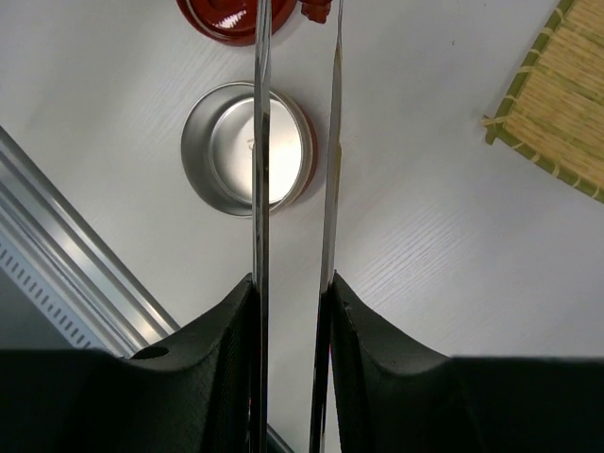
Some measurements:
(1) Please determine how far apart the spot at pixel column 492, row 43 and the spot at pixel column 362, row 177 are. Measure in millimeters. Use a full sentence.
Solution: A string stretched from the spot at pixel column 492, row 43 to the spot at pixel column 362, row 177 would measure 147 mm.
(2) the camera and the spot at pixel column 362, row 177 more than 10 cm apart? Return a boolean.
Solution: true
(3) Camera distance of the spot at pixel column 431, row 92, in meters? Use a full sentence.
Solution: In camera coordinates, the spot at pixel column 431, row 92 has a depth of 0.310 m.
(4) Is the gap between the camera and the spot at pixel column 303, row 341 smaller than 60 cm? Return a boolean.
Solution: true
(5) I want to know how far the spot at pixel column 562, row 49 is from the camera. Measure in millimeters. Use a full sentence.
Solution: The spot at pixel column 562, row 49 appears at a camera distance of 276 mm.
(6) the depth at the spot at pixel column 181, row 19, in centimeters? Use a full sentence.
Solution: The camera is separated from the spot at pixel column 181, row 19 by 34.8 cm.
